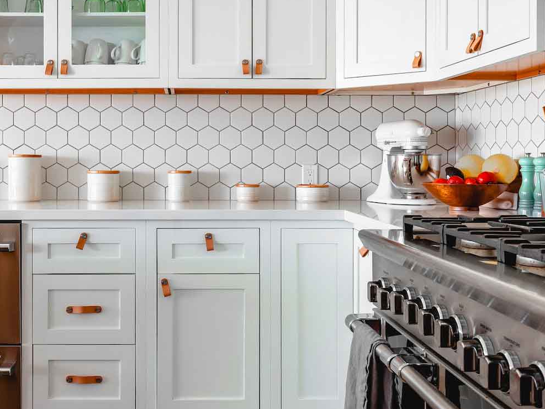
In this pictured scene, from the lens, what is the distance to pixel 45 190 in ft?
9.56

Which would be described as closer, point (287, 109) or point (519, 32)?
point (519, 32)

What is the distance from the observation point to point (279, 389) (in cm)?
251

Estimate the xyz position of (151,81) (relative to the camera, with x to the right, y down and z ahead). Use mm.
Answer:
(-484, -493, 2630)

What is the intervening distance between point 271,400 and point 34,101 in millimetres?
1625

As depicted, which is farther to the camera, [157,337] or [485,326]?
[157,337]

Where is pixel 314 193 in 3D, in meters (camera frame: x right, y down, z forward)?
(0.17, -0.05, 2.83)

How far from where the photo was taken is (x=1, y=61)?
257 cm

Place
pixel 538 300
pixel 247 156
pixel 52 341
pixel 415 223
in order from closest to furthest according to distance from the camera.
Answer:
pixel 538 300, pixel 415 223, pixel 52 341, pixel 247 156

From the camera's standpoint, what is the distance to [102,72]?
2.60 metres

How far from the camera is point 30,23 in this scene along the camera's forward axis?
2592mm

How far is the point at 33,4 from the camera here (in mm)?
2580

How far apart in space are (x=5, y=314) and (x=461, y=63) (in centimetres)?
179

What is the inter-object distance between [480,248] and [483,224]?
19 cm

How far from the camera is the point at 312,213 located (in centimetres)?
249

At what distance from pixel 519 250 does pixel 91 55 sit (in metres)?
1.95

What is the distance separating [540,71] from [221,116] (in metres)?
1.31

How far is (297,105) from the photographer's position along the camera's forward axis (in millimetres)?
3043

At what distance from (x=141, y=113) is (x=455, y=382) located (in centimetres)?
202

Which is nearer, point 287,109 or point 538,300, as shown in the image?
point 538,300

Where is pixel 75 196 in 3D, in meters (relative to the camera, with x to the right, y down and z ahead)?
(-0.88, -0.03, 2.94)

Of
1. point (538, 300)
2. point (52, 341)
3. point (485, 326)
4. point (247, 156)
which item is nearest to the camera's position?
point (538, 300)

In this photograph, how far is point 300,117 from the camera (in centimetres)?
305
